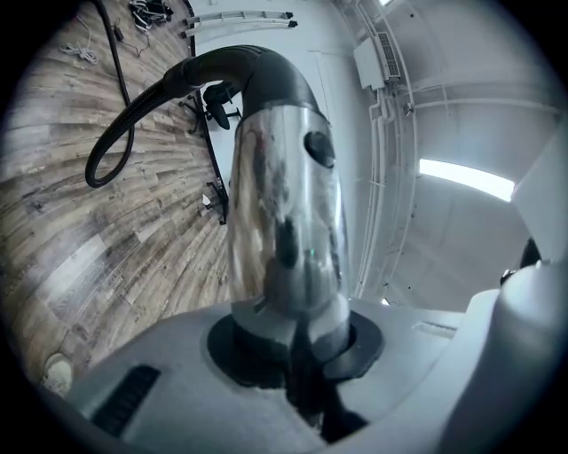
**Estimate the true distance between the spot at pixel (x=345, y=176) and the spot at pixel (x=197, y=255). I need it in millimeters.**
2710 millimeters.

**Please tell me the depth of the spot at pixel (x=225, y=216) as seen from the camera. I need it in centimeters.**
201.5 centimeters.

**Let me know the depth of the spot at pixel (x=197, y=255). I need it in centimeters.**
116.2 centimeters.

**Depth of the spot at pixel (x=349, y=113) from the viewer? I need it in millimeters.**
1886 millimeters.

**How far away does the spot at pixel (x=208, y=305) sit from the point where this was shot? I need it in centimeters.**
107.5 centimeters.

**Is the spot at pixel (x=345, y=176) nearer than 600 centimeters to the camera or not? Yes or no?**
Yes.

